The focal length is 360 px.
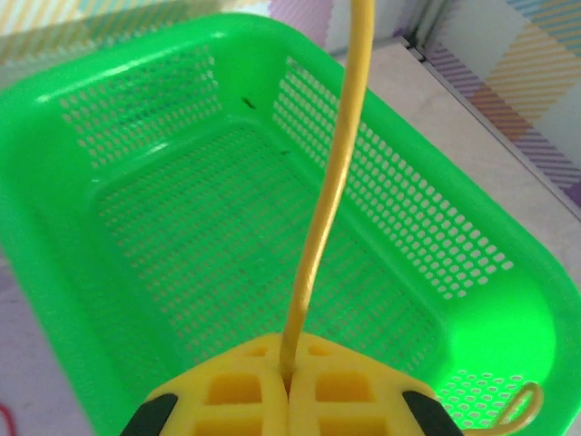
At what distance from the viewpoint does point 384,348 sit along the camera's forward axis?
280 millimetres

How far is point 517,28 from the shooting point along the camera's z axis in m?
0.420

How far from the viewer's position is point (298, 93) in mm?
324

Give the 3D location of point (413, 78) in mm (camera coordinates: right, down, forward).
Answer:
(162, -177, 447)

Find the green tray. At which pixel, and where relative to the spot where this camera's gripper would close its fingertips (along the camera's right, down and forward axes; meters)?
[136,119], offset (-0.132, -0.124, 0.221)

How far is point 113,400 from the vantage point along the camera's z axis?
166 millimetres

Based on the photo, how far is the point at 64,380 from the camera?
24.7 centimetres

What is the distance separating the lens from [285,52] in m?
0.310

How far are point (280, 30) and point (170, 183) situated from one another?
16.7 cm

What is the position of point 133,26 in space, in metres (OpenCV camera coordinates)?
(-0.133, -0.169, 0.310)

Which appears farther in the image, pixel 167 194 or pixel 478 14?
pixel 478 14

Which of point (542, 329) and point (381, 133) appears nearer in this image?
point (542, 329)

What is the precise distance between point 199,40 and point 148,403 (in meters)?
0.303

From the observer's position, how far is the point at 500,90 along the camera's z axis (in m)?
0.467

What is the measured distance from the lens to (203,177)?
0.336m

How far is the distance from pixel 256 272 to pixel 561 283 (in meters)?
0.211

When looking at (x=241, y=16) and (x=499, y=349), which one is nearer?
(x=499, y=349)

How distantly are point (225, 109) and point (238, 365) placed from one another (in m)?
0.327

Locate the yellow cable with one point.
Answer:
(329, 182)
